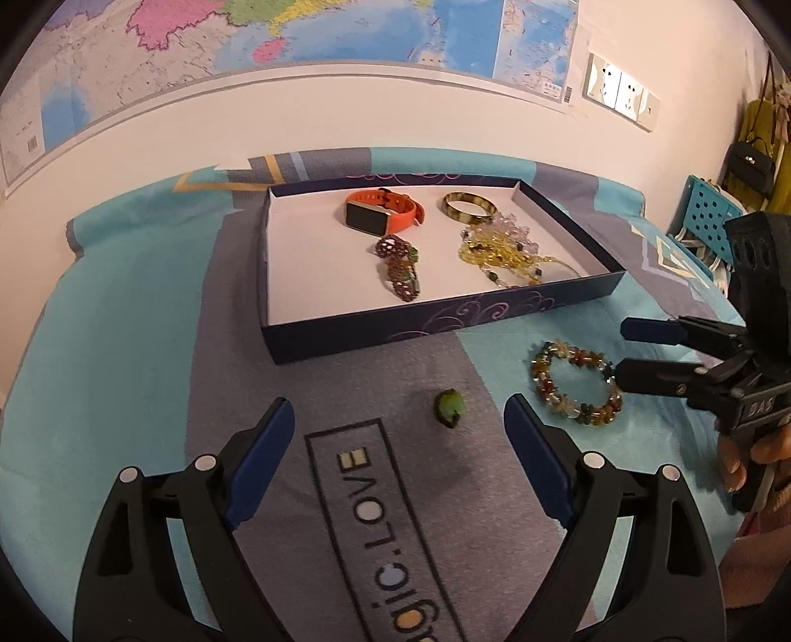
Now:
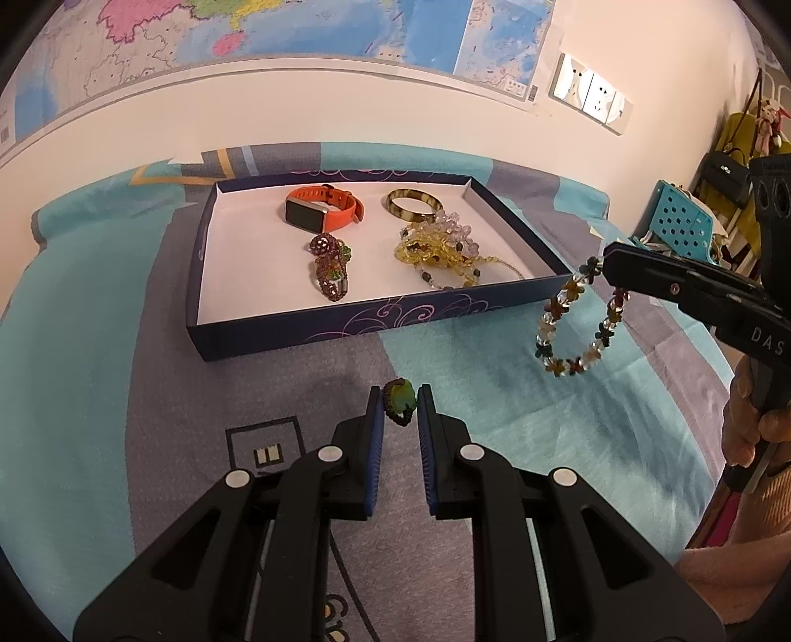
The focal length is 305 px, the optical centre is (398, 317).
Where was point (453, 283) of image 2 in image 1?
[518, 282]
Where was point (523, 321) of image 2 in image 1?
[585, 318]
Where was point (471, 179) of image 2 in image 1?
[519, 182]
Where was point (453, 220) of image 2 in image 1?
[511, 222]
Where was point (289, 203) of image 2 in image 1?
[350, 206]
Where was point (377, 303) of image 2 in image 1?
[456, 302]
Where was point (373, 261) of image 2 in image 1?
[438, 262]
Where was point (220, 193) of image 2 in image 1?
[274, 198]
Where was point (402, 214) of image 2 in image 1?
[459, 216]
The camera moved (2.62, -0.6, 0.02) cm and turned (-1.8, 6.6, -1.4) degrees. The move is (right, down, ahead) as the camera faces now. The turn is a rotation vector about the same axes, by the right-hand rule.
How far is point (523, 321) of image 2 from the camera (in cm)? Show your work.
Same point in image 1: (585, 318)
Lens distortion: too large to triangulate
Depth ≈ 22.9 cm
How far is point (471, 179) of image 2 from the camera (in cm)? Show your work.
Same point in image 1: (519, 182)
Lens distortion: too large to triangulate
Depth ≈ 34.3 cm
